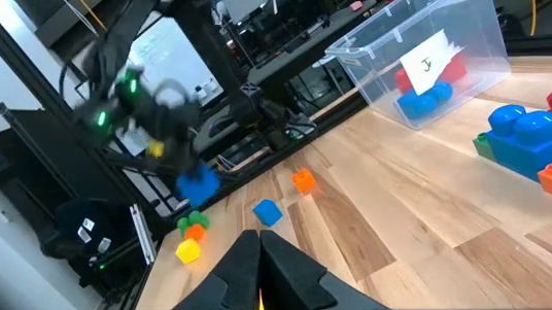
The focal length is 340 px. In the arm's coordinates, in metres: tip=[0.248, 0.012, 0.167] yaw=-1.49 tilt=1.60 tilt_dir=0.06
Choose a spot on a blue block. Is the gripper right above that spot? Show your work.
Blue block: at (519, 137)
Going straight down, the gripper lands: below the image
Gap right in the image ≈ 0.203 m
Gap up in the image ≈ 0.193 m
Image right, in the arm's axes = (cos(yaw), sin(yaw)) = (cos(-1.49), sin(-1.49)) = (0.081, -0.997)
Image up, in the arm's axes = (-sin(yaw), cos(yaw)) = (0.997, 0.081)
Move = gap right * image right + gap up * image up = 0.203 * (0.081, -0.997) + 0.193 * (0.997, 0.081) = (0.209, -0.187) m
Goal = tip + move = (0.248, 0.012) + (0.209, -0.187) = (0.457, -0.175) m
Length of the move = sqrt(0.209^2 + (-0.187)^2) = 0.280 m
Lined up (within 0.02 m)? 0.280 >= 0.02, so no
